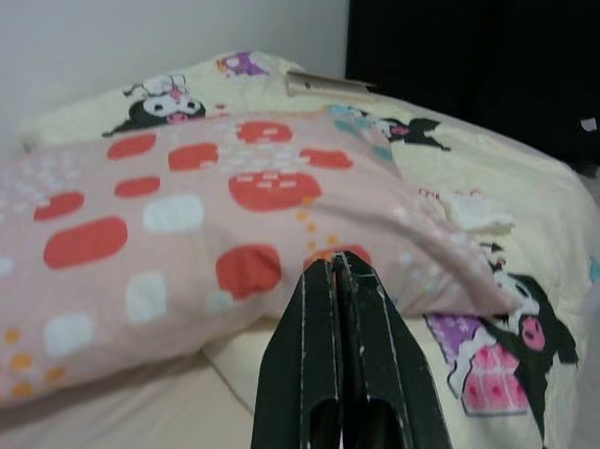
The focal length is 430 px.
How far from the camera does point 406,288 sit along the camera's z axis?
437 millimetres

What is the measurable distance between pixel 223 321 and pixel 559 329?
428mm

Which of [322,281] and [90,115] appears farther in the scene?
[90,115]

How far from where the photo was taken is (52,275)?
382 mm

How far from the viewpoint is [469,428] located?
1.287 feet

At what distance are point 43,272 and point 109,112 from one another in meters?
0.532

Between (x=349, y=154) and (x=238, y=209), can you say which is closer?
(x=238, y=209)

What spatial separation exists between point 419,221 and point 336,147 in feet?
0.444

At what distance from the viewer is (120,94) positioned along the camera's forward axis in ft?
2.814

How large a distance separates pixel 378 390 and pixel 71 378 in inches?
15.46

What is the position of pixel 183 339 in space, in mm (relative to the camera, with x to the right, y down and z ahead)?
(-109, 108, 402)

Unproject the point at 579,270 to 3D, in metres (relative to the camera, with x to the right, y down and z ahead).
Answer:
(0.425, 0.071, 0.645)

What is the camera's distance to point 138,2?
843mm

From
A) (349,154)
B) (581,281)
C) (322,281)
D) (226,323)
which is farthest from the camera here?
(581,281)

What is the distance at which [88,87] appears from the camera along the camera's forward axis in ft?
2.759

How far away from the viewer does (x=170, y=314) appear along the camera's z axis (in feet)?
1.254

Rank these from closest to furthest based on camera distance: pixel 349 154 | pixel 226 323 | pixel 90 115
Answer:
1. pixel 226 323
2. pixel 349 154
3. pixel 90 115

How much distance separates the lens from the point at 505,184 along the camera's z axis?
2.344 ft

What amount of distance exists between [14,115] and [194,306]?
635 mm

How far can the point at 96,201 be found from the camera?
43.1cm

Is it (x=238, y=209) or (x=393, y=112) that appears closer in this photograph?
(x=238, y=209)

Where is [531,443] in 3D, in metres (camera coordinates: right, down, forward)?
(0.226, 0.214, 0.415)

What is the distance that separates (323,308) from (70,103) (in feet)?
2.968
